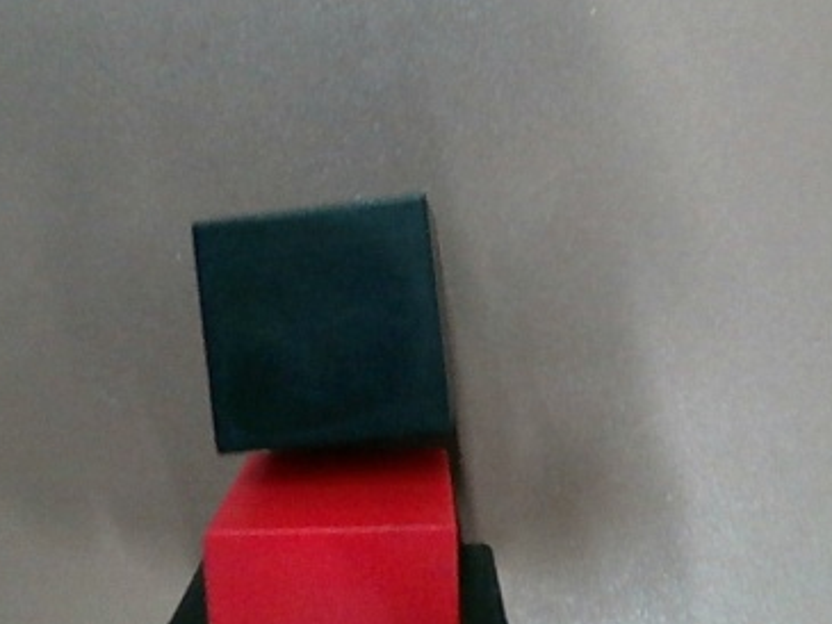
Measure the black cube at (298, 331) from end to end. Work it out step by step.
True span ≈ 3.4 cm
Edge pixels: (205, 342), (441, 316)
Span in pixels = √((441 − 205)² + (342 − 316)²) = 237 px
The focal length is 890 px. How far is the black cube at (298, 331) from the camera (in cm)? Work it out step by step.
Depth = focal length × true span ÷ span in pixels = 890 × 3.4 ÷ 237 = 12.8 cm
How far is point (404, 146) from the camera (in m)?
0.161
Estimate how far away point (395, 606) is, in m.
0.120
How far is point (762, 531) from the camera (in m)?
0.156
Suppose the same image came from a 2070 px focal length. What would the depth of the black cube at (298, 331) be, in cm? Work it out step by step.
Depth = focal length × true span ÷ span in pixels = 2070 × 3.4 ÷ 237 = 29.7 cm
